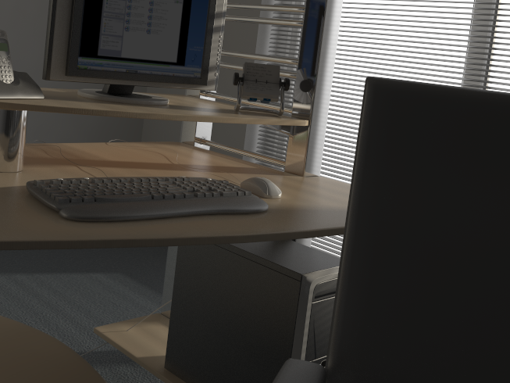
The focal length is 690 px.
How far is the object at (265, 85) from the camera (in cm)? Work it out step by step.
Edge pixels: (233, 83), (290, 83)
Physical size ≈ 15.7 cm
Size in the image = 290 − 233 = 57 px
Distance from the camera = focal length × physical size ÷ size in the image = 690 × 15.7 ÷ 57 = 190.1 cm
